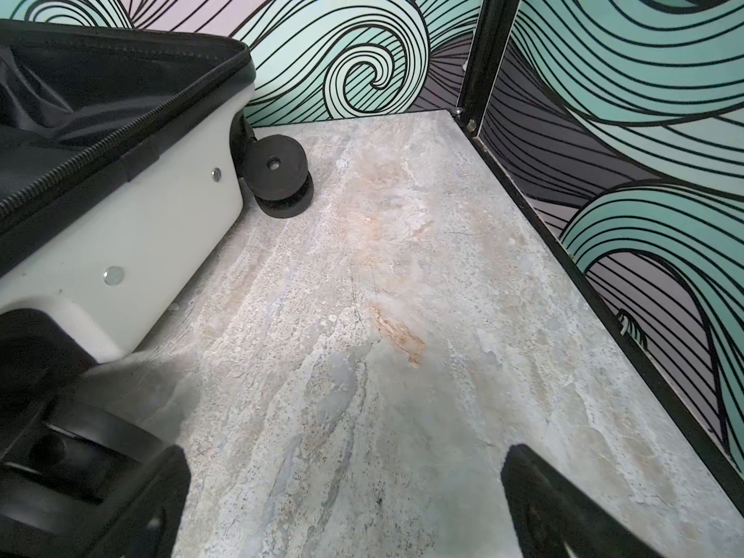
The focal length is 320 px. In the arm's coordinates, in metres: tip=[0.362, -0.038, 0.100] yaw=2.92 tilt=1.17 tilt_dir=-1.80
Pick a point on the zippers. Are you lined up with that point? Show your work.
Zippers: pixel (27, 193)
Going straight down, the gripper lands at: (336, 510)
Error right in the image ~ -0.129 m
Error up in the image ~ 0.086 m
Image right, in the arm's axes = (cos(yaw), sin(yaw)) = (cos(2.92), sin(2.92)) = (-0.976, 0.220)
Image up, in the arm's axes = (-sin(yaw), cos(yaw)) = (-0.220, -0.976)
Move = error right * image right + error up * image up = -0.129 * (-0.976, 0.220) + 0.086 * (-0.220, -0.976) = (0.107, -0.112) m
Target = tip + move = (0.362, -0.038) + (0.107, -0.112) = (0.469, -0.150) m
Length of the move = sqrt(0.107**2 + (-0.112)**2) = 0.155 m
Lined up (within 0.02 m)? 0.155 >= 0.02, so no
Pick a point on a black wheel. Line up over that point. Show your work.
Black wheel: pixel (277, 175)
Going straight down, the gripper lands at: (336, 510)
Error right in the image ~ -0.053 m
Error up in the image ~ 0.219 m
Image right, in the arm's axes = (cos(yaw), sin(yaw)) = (cos(2.92), sin(2.92)) = (-0.976, 0.220)
Image up, in the arm's axes = (-sin(yaw), cos(yaw)) = (-0.220, -0.976)
Move = error right * image right + error up * image up = -0.053 * (-0.976, 0.220) + 0.219 * (-0.220, -0.976) = (0.004, -0.225) m
Target = tip + move = (0.362, -0.038) + (0.004, -0.225) = (0.366, -0.263) m
Length of the move = sqrt(0.004**2 + (-0.225)**2) = 0.225 m
Lined up before the move (within 0.02 m)? 0.225 >= 0.02, so no
